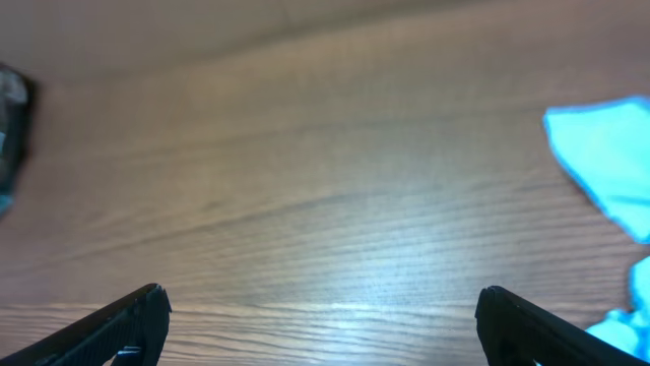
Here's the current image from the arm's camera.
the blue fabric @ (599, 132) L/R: Right.
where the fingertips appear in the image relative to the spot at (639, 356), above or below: Above.
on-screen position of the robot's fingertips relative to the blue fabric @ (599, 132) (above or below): Below.
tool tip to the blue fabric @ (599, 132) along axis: 10 inches.
